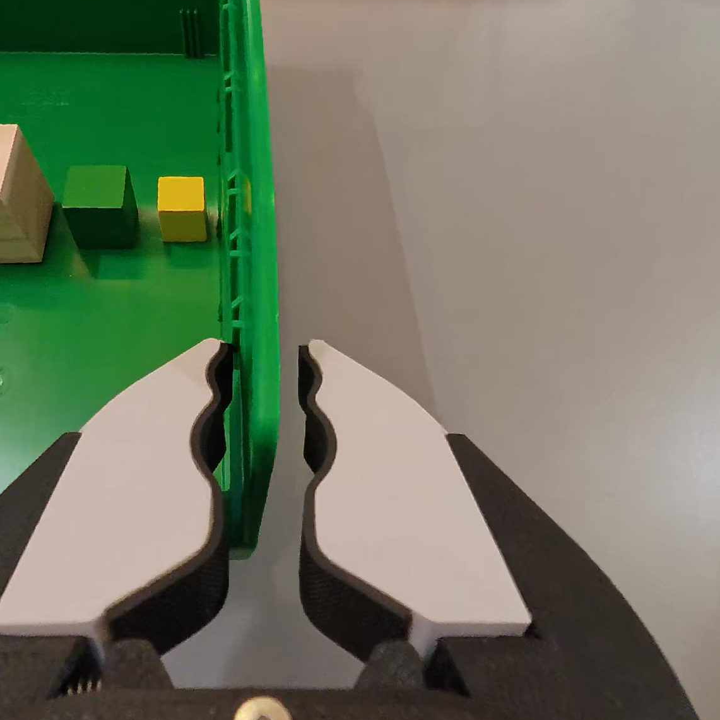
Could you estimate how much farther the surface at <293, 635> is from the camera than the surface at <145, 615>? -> 11 centimetres
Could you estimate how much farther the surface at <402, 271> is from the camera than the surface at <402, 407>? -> 15 centimetres
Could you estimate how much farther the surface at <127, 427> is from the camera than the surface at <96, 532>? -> 2 centimetres
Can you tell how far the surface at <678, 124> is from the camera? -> 34 centimetres
